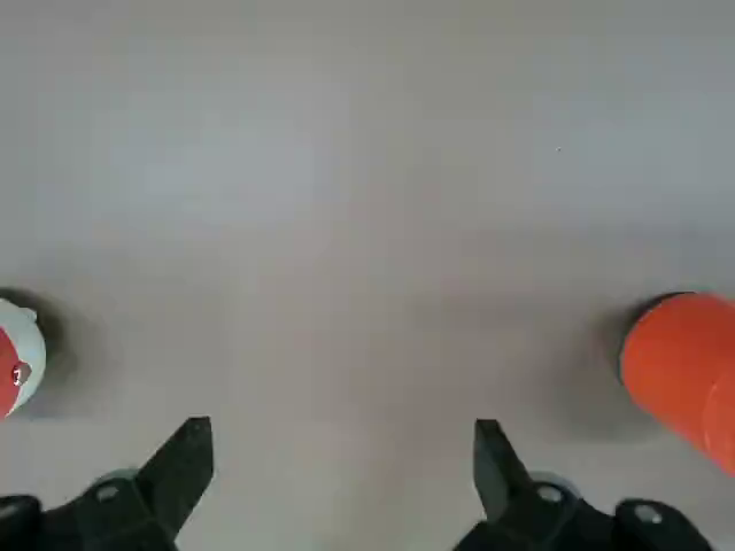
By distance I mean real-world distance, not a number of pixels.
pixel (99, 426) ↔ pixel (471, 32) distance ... 28.8 inches.
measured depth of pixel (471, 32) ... 21.3 inches.
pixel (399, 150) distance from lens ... 22.3 inches.
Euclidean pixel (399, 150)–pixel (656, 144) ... 12.9 inches.
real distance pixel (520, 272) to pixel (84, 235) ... 22.9 inches.
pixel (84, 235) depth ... 23.1 inches.
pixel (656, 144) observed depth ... 22.2 inches.
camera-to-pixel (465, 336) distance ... 23.9 inches.
